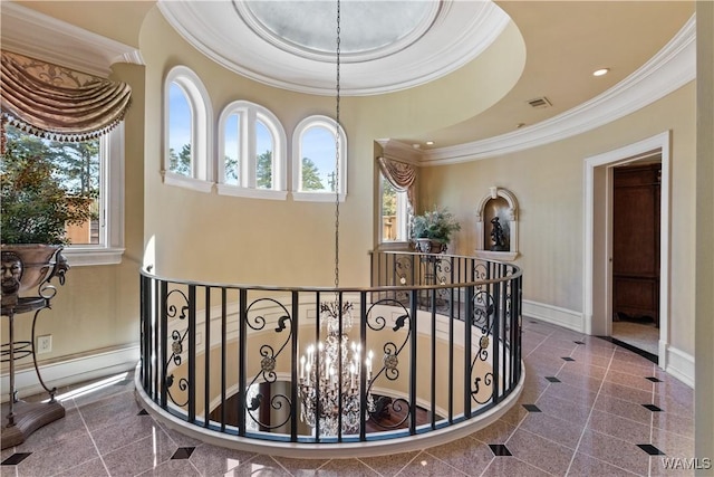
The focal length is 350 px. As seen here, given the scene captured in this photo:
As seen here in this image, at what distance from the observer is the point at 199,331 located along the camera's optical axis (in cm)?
437

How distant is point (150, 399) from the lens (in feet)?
8.45

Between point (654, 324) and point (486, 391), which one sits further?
point (654, 324)

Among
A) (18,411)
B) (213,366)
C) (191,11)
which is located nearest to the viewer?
(18,411)

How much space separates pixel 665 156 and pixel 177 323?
5.37 m

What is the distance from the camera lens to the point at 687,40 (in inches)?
113

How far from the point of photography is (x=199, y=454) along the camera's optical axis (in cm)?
204

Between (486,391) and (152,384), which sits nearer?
(152,384)

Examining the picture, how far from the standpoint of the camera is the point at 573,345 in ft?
13.4

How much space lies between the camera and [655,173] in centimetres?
505

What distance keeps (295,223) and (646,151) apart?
451 cm

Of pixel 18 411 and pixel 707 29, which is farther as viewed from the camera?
pixel 18 411

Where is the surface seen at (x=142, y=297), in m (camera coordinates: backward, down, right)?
(-2.89, 0.49, -1.79)

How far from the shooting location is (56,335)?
294 cm

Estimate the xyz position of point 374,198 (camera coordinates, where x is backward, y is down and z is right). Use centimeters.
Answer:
(-592, -69, 30)

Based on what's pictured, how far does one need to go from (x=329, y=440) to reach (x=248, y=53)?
4.68 m

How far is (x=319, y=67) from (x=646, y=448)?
5365 mm

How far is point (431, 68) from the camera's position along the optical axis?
518 centimetres

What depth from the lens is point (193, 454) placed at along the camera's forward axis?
6.68 feet

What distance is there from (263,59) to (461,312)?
184 inches

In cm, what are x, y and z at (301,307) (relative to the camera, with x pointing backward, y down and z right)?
(-573, 114, -91)

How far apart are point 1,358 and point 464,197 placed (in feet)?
20.8

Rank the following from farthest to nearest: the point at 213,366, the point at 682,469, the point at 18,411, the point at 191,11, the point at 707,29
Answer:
1. the point at 213,366
2. the point at 191,11
3. the point at 18,411
4. the point at 682,469
5. the point at 707,29
